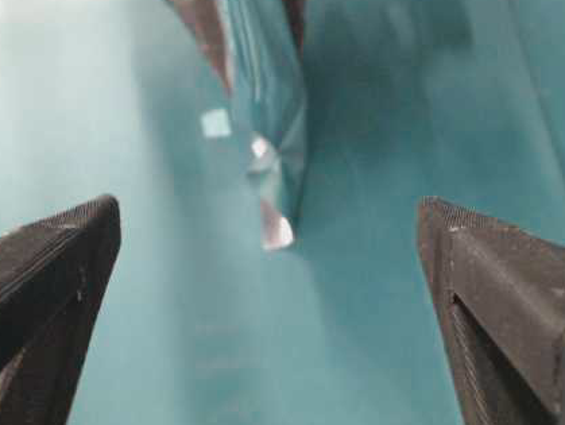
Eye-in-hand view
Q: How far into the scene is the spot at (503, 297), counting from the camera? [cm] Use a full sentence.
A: Looking through the camera, the spot at (503, 297) is about 10.8 cm away.
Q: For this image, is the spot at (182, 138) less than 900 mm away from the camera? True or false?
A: true
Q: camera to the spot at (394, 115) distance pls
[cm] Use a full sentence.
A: From the viewpoint of this photo, the spot at (394, 115) is 41.6 cm away.
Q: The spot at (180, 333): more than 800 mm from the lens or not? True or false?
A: false
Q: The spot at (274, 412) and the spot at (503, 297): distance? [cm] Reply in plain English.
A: Straight-line distance, the spot at (274, 412) to the spot at (503, 297): 28.3 cm.
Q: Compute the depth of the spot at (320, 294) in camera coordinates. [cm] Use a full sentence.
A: The spot at (320, 294) appears at a camera distance of 39.3 cm.
